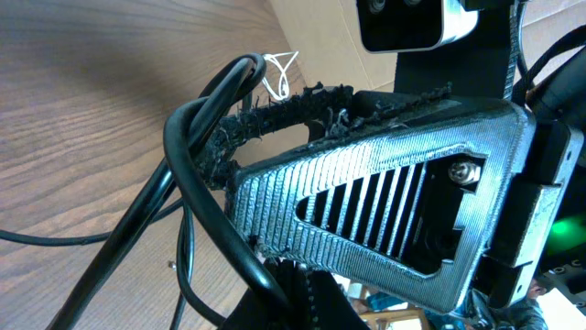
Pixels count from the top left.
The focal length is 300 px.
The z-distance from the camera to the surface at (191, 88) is 456 mm.
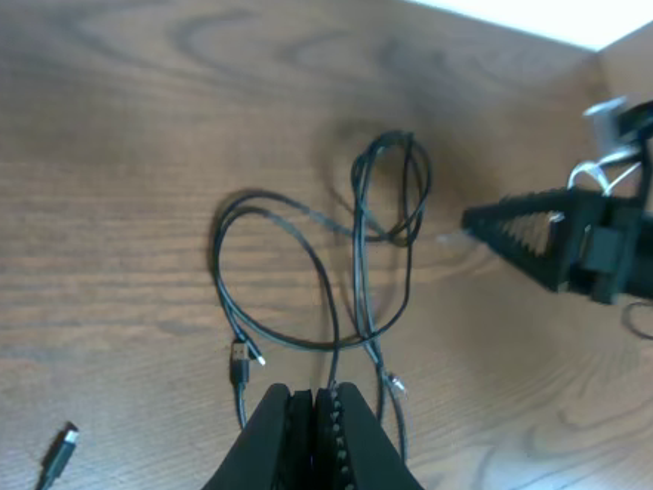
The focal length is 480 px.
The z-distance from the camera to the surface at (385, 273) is 479 mm.
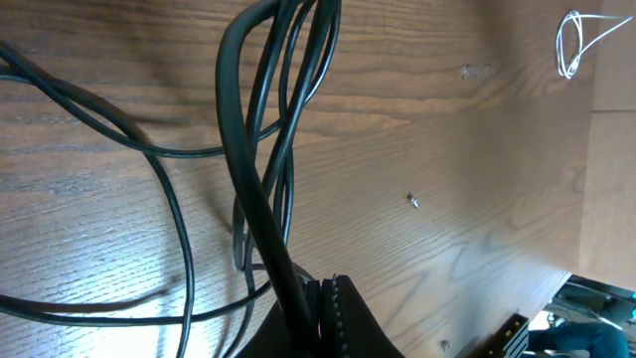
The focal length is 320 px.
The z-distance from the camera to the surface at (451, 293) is 430 mm.
